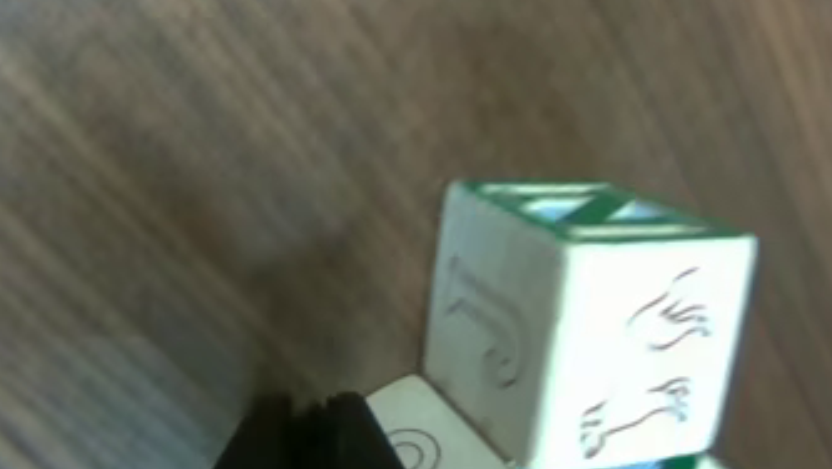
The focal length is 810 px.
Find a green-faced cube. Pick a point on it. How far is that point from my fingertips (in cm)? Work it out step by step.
Where the fingertips would meet: at (309, 436), depth ~ 9.5 cm
Green-faced cube: at (591, 283), depth ~ 9.3 cm
Ahead = object depth - fingertip depth = 9.3 - 9.5 = -0.2 cm
Right of the fingertips ~ 3.3 cm
Down from the fingertips ~ -1.8 cm
Total distance = sqrt(ahead**2 + right**2 + down**2) = sqrt((-0.2)**2 + 3.3**2 + (-1.8)**2) = 3.8 cm
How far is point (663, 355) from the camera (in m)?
0.099
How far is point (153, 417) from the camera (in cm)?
10.9
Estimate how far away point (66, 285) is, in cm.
10.1
